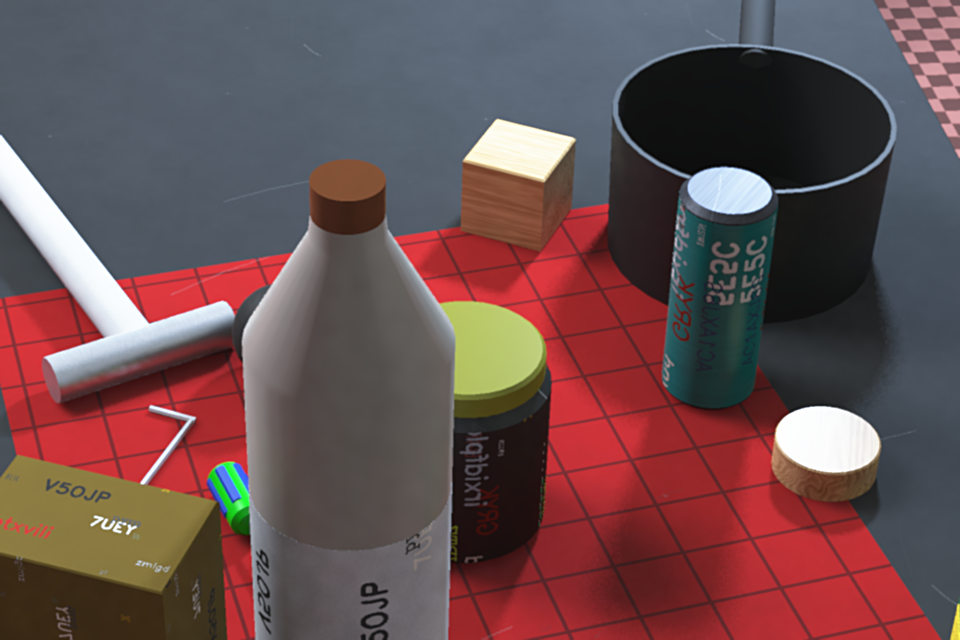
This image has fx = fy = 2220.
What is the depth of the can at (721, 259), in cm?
127.5
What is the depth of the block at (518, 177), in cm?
141.6
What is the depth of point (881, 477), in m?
1.212
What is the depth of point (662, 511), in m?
1.185
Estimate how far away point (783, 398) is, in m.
1.266
